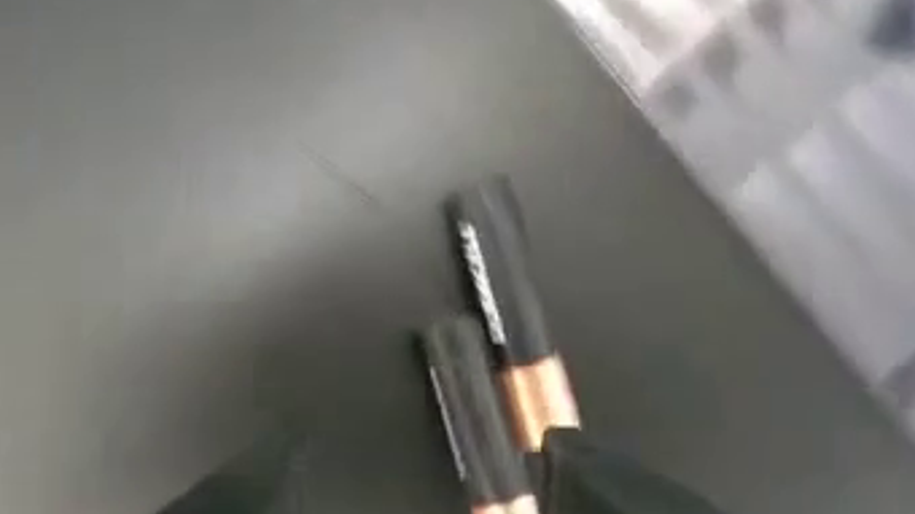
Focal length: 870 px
Q1. After going 3 inches forward, am I still short of the black-and-copper battery at <485, 216>?
A1. no

Q2. After going 0.9 inches forward, am I still short of the copper-tipped battery at <456, 351>?
A2. yes

Q3. For a straight-on approach to the copper-tipped battery at <456, 351>, what lateral and vertical repositioning does the gripper need first? (Unit: inches) Just the number. Positive means right and down.
A3. [0.3, -0.1]

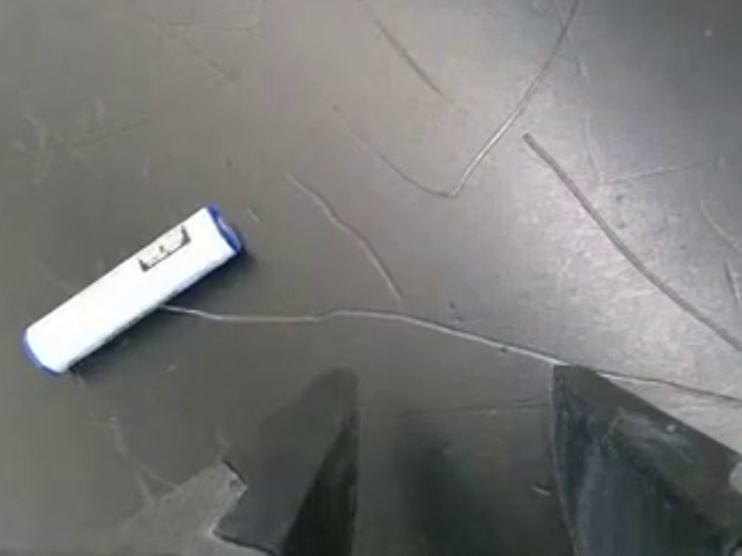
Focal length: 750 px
Q4. After going 3 inches forward, am I still short of the white battery at <198, 244>?
A4. no

Q5. For a straight-on approach to the white battery at <198, 244>, what lateral and vertical repositioning does the gripper need first? (Unit: inches) Just the number. Use signs: + is right and down.
A5. [-1.7, -0.5]

